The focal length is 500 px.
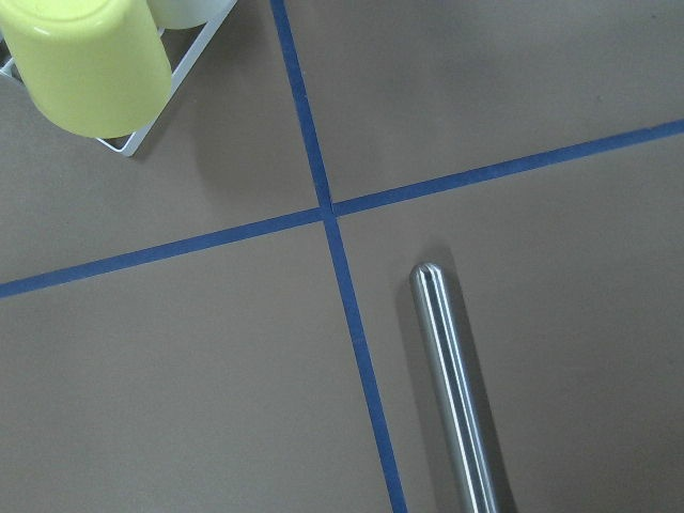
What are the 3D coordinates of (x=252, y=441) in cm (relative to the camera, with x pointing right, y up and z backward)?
(-6.2, -12.7, -34.5)

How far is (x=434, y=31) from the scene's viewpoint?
0.35 metres

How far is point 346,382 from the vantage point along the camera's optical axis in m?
0.35

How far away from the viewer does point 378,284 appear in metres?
0.35

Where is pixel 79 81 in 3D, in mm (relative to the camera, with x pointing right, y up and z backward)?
(-121, 81, -227)

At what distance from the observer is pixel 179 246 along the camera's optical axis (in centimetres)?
35.1

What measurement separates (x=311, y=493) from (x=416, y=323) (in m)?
0.14

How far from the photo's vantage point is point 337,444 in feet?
1.13

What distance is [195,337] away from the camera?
0.35 m

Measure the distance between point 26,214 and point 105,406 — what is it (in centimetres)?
14.8

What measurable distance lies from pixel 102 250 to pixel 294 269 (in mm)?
137

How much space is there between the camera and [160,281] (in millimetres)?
350

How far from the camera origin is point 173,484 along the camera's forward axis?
34.5cm

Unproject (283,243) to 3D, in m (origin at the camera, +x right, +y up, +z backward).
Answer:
(-0.041, 0.011, -0.350)

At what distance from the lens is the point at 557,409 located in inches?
13.48

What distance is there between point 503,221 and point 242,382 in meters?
0.21

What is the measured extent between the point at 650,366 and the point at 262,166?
0.30 m

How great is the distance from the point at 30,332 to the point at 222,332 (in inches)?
5.39
